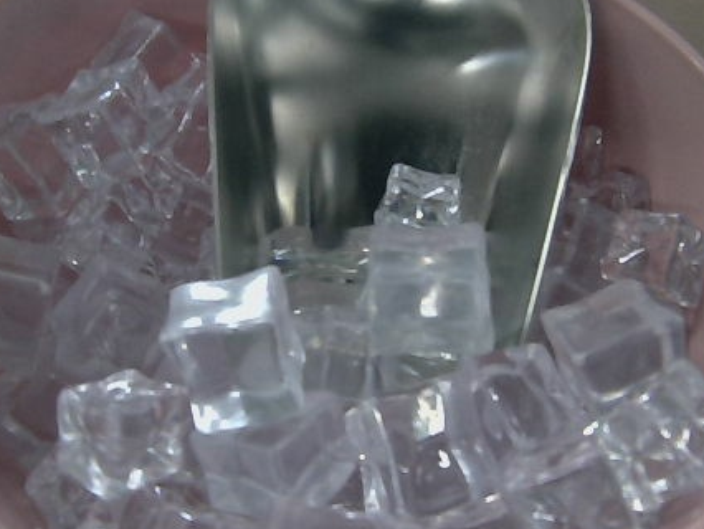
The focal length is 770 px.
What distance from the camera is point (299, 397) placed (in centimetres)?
16.0

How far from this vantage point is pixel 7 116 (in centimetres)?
19.2

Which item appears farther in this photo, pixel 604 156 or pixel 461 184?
pixel 604 156

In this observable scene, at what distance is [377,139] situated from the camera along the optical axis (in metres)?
0.20

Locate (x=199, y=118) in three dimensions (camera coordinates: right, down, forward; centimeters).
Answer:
(-4.3, -4.1, 21.4)

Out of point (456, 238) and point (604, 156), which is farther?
point (604, 156)

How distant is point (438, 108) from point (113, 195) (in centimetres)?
8.9

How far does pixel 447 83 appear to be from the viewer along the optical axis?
210mm

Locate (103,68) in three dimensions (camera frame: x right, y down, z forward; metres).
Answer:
(-0.068, -0.053, 0.208)

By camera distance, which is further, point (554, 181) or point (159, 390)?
point (554, 181)

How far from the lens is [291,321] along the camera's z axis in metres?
0.17

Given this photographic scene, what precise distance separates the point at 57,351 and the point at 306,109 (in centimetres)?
8.5

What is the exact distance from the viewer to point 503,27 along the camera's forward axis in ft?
0.69

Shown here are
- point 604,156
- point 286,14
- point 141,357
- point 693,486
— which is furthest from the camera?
point 604,156

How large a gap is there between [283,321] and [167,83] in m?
0.10

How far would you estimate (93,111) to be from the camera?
7.76 inches

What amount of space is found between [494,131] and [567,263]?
0.133 ft

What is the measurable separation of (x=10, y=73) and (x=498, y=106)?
12.9 centimetres

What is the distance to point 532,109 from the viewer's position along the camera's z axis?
0.21 metres

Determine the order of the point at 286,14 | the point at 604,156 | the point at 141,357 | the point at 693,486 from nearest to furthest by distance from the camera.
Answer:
the point at 693,486, the point at 141,357, the point at 286,14, the point at 604,156

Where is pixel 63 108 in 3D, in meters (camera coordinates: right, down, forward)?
(-0.074, -0.040, 0.195)

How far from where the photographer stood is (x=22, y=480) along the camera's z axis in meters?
0.16

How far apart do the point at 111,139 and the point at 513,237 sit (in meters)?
0.11
